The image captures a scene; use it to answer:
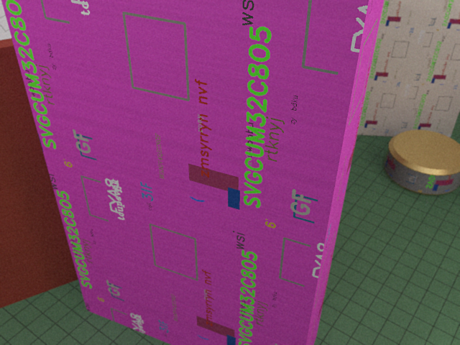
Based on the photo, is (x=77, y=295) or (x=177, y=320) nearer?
(x=177, y=320)

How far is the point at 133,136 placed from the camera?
0.883 ft

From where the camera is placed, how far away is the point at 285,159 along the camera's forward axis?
0.774ft

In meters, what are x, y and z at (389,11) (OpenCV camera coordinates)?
(0.173, -0.174, 0.527)

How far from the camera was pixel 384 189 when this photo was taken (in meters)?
0.540

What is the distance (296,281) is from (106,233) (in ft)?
0.440

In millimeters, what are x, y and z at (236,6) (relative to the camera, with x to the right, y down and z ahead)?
(3, -68, 201)

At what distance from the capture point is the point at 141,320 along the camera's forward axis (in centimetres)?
38.2

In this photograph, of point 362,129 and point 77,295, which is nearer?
point 77,295

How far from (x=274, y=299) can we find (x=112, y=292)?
14.0cm

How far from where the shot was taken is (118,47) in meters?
0.238

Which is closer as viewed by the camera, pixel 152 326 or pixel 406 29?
pixel 152 326

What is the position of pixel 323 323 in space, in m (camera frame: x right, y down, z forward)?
(0.077, 0.125, 0.402)

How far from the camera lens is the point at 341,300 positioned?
1.380ft

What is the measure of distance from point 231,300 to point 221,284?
0.59 inches

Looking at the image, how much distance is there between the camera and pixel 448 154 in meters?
0.534

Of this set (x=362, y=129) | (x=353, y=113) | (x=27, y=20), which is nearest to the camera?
(x=353, y=113)

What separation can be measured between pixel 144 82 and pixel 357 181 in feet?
1.192

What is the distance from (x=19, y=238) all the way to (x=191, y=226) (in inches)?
6.63

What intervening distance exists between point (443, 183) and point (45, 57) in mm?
421

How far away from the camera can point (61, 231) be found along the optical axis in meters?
0.398

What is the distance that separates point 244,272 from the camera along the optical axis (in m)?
0.297

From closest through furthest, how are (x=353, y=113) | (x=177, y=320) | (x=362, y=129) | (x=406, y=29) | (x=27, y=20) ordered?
1. (x=353, y=113)
2. (x=27, y=20)
3. (x=177, y=320)
4. (x=406, y=29)
5. (x=362, y=129)
